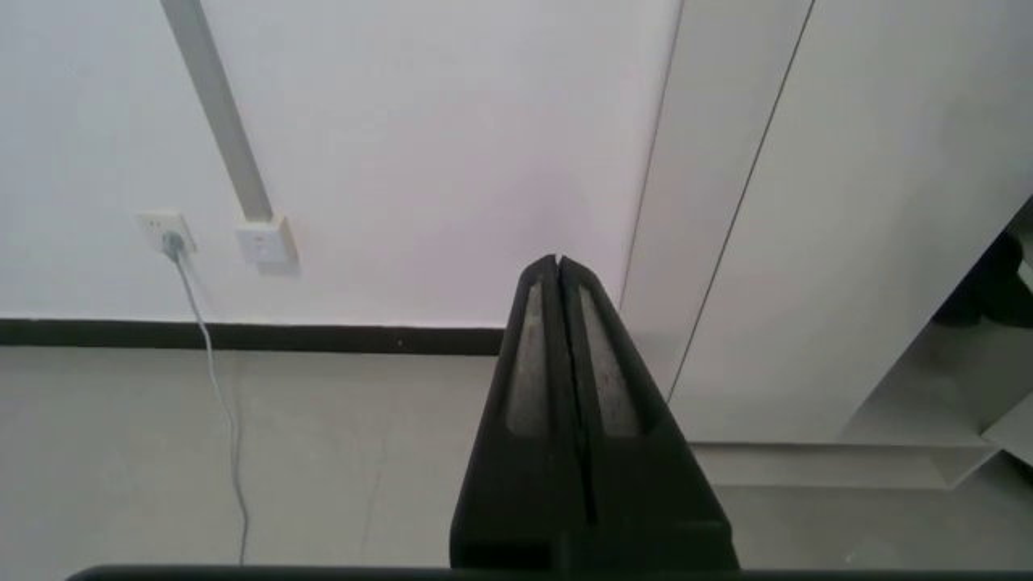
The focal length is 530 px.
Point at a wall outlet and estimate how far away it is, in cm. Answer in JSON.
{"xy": [263, 236], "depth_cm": 65.4}
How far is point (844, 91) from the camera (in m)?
0.332
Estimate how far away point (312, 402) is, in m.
0.761
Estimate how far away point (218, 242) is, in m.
0.685
